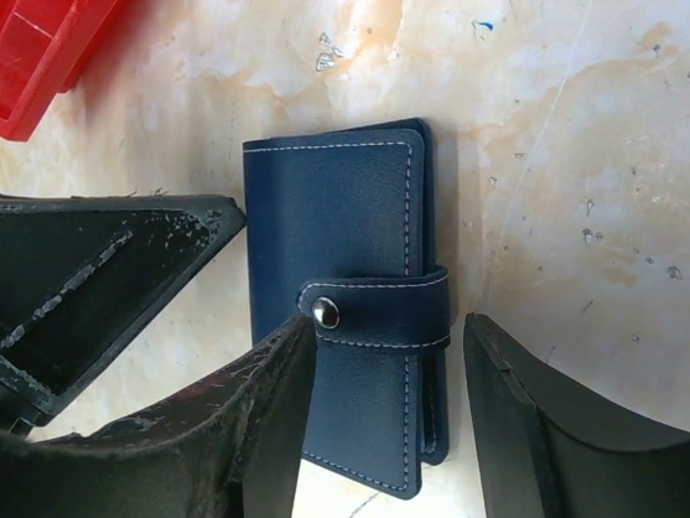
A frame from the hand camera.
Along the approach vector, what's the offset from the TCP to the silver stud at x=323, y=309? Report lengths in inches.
Roughly 0.3 inches.
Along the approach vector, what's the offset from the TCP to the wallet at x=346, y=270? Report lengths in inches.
Roughly 0.8 inches.
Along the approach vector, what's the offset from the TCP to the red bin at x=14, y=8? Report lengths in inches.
Roughly 5.0 inches.
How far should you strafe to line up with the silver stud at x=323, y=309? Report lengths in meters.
Around 0.020 meters left.
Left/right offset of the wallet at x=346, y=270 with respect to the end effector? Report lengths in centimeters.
Maybe 1.4 centimeters left.
